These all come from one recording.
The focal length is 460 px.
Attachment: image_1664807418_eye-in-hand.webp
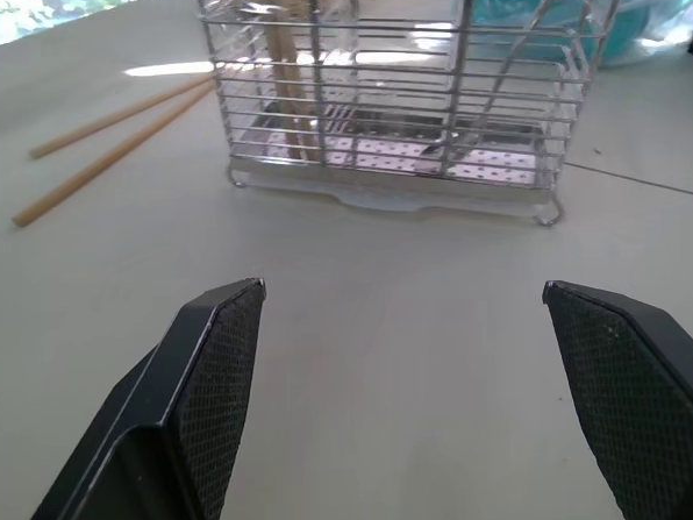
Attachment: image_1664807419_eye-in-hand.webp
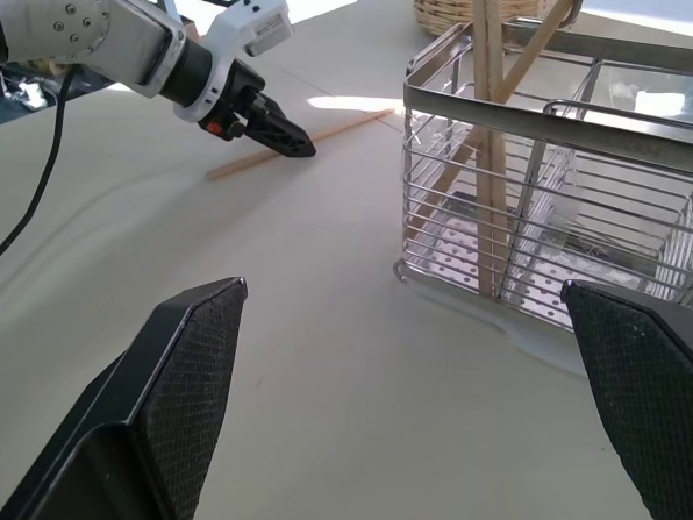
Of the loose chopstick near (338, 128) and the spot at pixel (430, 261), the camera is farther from the loose chopstick near (338, 128).
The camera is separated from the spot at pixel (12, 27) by 24.2cm.
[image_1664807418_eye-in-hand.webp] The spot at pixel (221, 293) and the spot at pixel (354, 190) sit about 21.0cm from each other.
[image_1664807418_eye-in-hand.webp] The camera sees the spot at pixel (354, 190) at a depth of 28.9cm.
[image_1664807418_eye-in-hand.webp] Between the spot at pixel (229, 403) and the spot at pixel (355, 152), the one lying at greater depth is the spot at pixel (355, 152).
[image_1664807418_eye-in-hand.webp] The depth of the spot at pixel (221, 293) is 8.7cm.
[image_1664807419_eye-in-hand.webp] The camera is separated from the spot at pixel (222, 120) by 36.2cm.
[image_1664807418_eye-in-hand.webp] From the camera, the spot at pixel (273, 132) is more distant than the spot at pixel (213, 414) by 25.7cm.
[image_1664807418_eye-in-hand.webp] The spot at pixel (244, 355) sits 8.6cm from the camera.
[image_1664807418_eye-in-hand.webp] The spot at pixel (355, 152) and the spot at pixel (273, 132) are 6.7cm apart.
